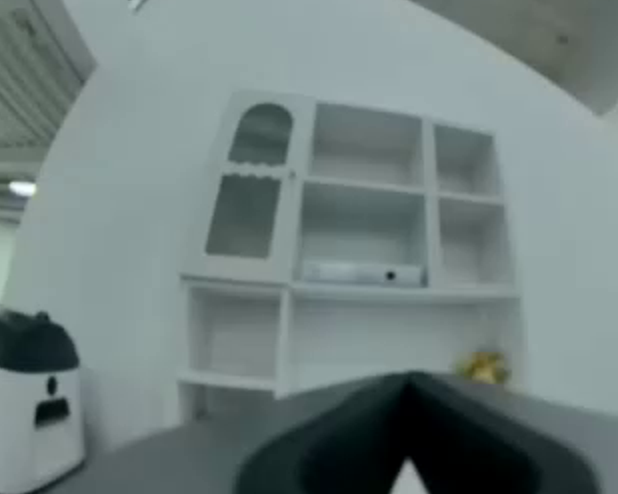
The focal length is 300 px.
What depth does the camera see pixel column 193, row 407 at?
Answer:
83.1 centimetres
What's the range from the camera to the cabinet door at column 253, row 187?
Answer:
88.4 centimetres
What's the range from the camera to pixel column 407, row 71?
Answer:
135.9 centimetres
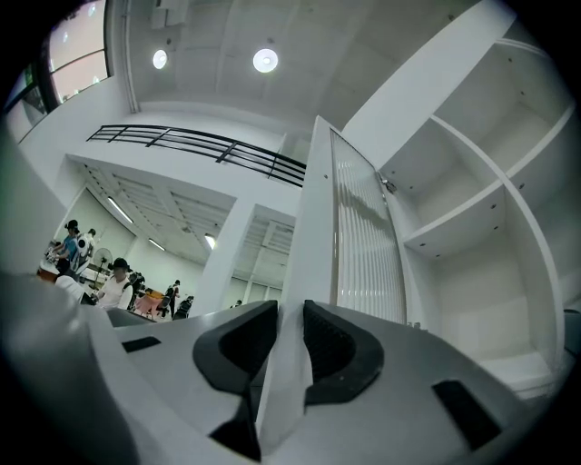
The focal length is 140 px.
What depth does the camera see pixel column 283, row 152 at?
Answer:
328.2 centimetres
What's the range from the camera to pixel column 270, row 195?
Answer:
157.0 centimetres
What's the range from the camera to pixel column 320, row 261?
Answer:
13.2 centimetres
